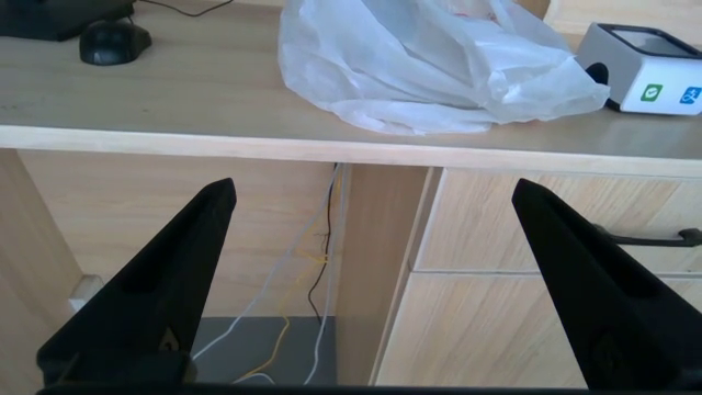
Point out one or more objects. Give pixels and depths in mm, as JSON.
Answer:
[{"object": "bag", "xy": [428, 66], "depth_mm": 267}]

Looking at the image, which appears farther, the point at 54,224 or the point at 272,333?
the point at 272,333

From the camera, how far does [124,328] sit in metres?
0.068

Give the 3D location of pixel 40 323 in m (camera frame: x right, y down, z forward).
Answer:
(-0.743, 0.282, 0.864)

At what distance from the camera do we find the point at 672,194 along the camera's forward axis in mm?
331

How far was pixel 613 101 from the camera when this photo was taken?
37.8 cm

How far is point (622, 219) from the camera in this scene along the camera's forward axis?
1.150 feet

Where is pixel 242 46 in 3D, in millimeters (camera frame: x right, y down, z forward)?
(-126, -195, 431)

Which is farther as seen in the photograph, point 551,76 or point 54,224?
point 54,224

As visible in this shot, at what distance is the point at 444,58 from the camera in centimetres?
25.4

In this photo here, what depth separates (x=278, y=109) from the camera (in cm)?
31.2

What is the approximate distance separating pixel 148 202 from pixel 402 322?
69.9 centimetres

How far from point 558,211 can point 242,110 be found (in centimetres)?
26.5

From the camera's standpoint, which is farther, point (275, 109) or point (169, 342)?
point (275, 109)

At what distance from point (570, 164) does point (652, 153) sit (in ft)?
0.246

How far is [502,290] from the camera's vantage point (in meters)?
0.413

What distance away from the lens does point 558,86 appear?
224 millimetres

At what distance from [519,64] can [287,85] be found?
20.7 cm
